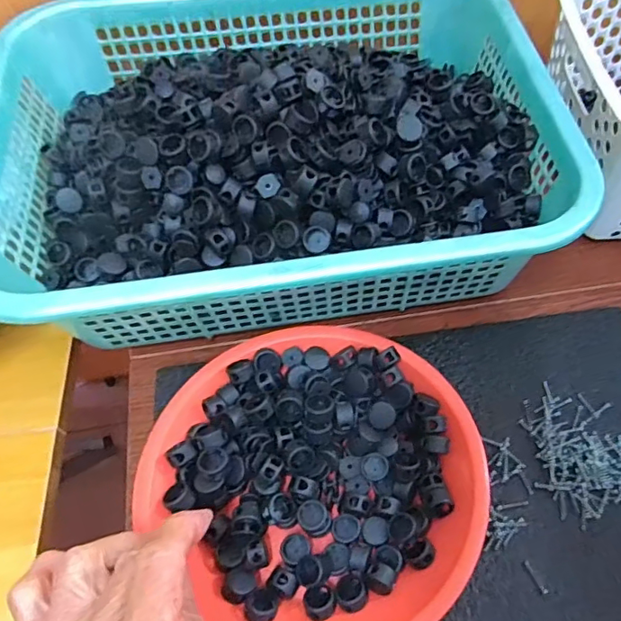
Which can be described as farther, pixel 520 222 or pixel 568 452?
pixel 520 222

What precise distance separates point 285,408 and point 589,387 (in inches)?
8.11

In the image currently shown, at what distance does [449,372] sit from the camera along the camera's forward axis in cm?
34.9

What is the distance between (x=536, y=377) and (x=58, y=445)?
0.348 m

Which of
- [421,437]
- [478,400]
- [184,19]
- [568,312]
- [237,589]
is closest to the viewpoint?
[237,589]

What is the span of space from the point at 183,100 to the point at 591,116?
28.6 cm

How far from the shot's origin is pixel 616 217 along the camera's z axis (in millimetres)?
381

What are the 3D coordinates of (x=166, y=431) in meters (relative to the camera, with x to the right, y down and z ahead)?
(-0.084, 0.073, 0.314)

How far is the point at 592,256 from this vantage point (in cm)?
40.8

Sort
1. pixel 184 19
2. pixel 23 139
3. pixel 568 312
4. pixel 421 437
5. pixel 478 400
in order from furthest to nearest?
pixel 184 19 → pixel 23 139 → pixel 568 312 → pixel 478 400 → pixel 421 437

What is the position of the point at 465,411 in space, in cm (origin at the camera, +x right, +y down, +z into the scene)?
(9.5, 6.2, 30.2)

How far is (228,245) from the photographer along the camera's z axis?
336 millimetres

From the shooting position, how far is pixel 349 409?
0.301m

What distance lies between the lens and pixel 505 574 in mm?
272

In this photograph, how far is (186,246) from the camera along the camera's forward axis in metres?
0.336

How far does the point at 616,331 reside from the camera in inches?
13.65

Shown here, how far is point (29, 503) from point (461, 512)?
11.57 inches

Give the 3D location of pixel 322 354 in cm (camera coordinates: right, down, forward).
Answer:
(0.9, 3.0, 33.6)

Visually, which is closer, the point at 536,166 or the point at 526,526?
the point at 526,526

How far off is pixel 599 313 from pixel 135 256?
0.332 m

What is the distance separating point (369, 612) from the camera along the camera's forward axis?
0.260 m

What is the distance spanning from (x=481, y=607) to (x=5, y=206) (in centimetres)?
38.3

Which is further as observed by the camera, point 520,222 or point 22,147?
point 22,147
